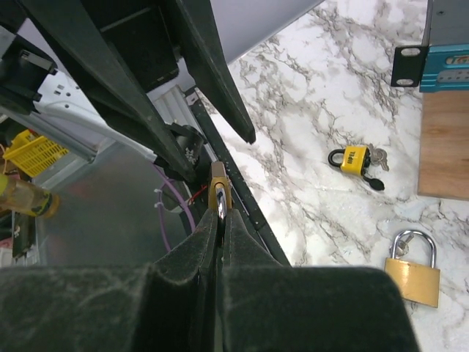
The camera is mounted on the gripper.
**Please report the distance between the lens and the brass padlock at pixel 418,280. No need to be exact.**
39 cm

**What length does the brass padlock at pixel 418,280 have? No need to be exact.**
10 cm

